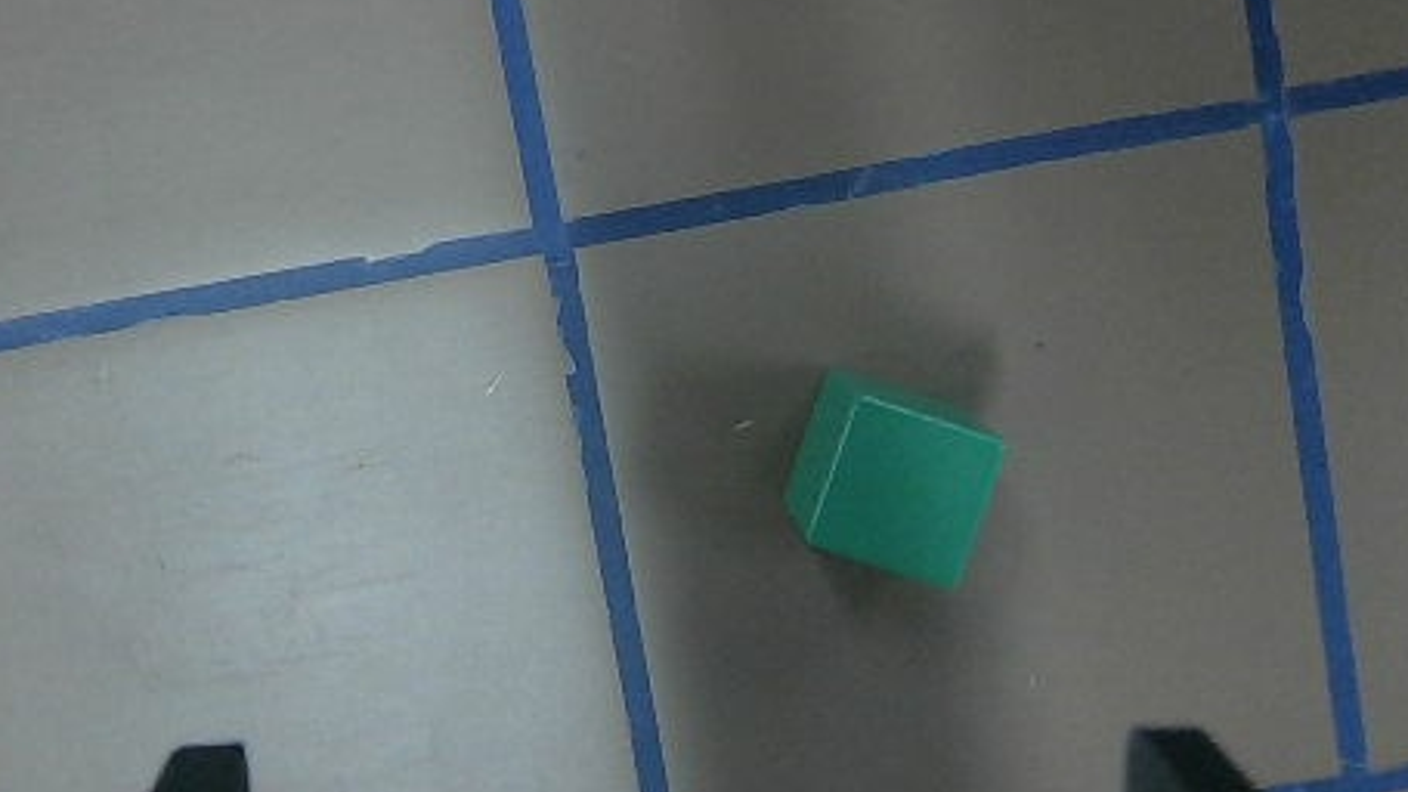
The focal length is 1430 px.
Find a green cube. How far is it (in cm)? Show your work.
Pixel: (898, 471)
Edges: (800, 449), (985, 511)
Apparent span = √((985 - 800)² + (511 - 449)²) = 195 px
Real span ≈ 6.0 cm
Distance from the camera = focal length × real span / apparent span = 1430 × 6.0 / 195 = 44.0 cm
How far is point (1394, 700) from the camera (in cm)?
49.3
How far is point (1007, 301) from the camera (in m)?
0.479
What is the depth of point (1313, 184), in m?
0.476
